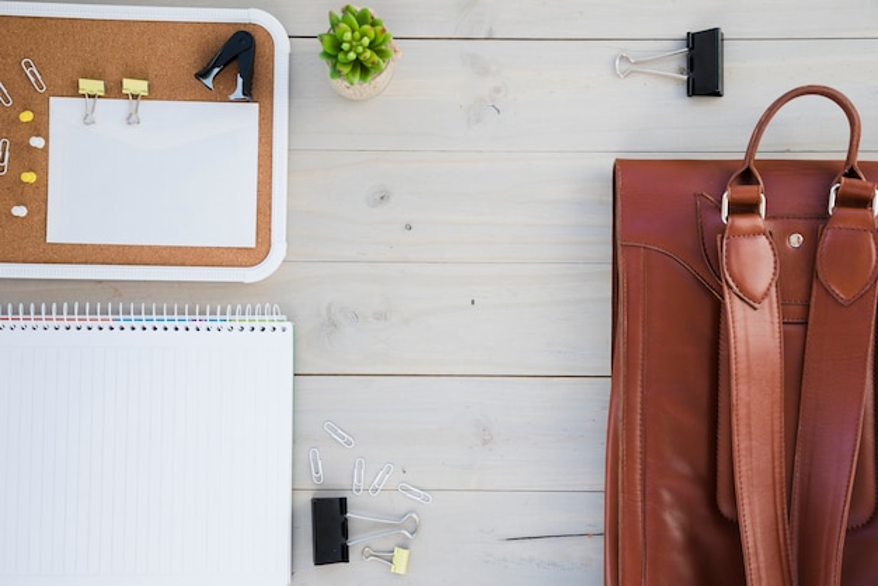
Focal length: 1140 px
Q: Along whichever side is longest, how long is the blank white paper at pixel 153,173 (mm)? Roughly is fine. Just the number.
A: 149
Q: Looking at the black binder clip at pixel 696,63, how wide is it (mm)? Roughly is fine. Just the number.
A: 45
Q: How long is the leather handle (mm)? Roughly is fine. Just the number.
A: 98
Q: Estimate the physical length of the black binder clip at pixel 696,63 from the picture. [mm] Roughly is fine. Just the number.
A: 76
